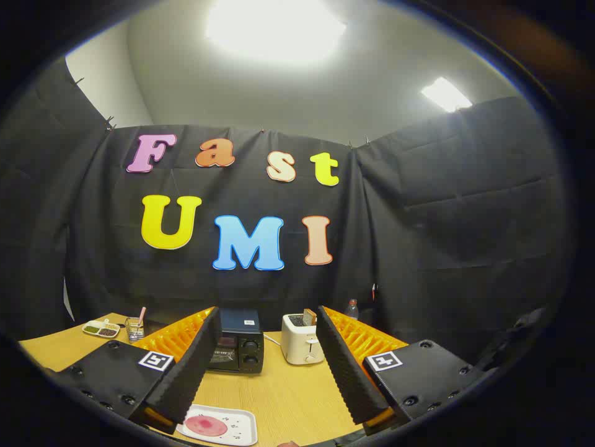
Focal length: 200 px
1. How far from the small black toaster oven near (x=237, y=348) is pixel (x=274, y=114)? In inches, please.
98
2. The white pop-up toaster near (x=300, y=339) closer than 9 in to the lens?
No.
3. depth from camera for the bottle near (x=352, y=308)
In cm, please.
71
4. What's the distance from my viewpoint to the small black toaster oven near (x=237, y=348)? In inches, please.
16
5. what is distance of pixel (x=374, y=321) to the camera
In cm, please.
91
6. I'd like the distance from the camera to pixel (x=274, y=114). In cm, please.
206
